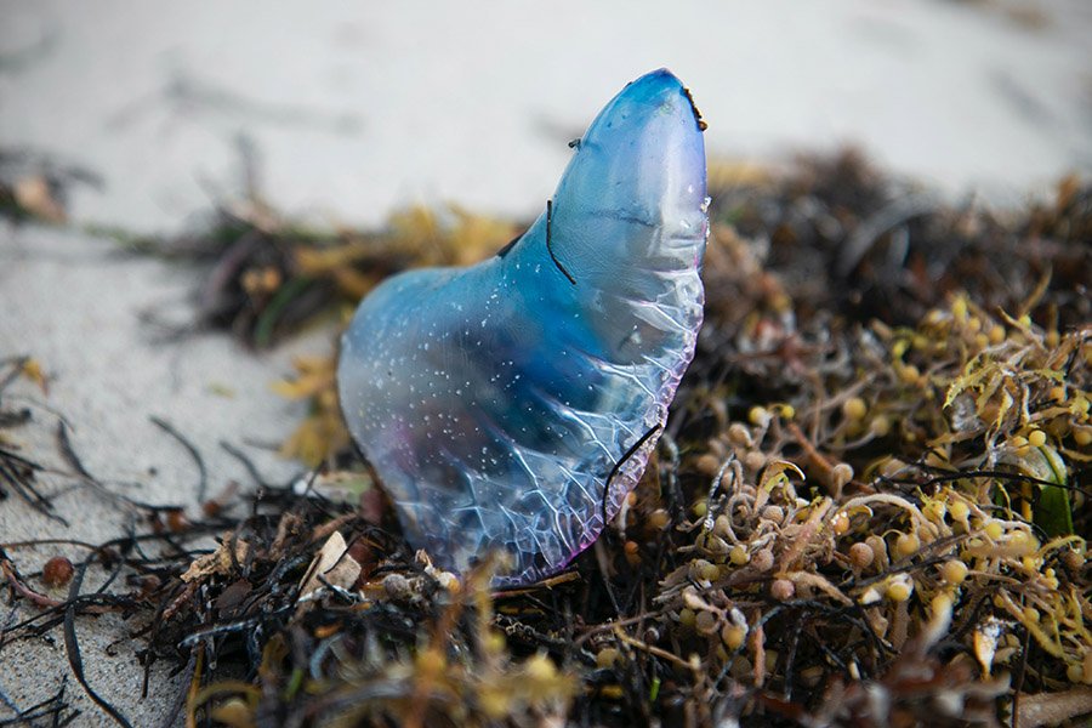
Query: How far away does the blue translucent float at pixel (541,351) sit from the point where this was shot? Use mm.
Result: 191
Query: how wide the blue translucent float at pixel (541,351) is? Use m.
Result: 0.056
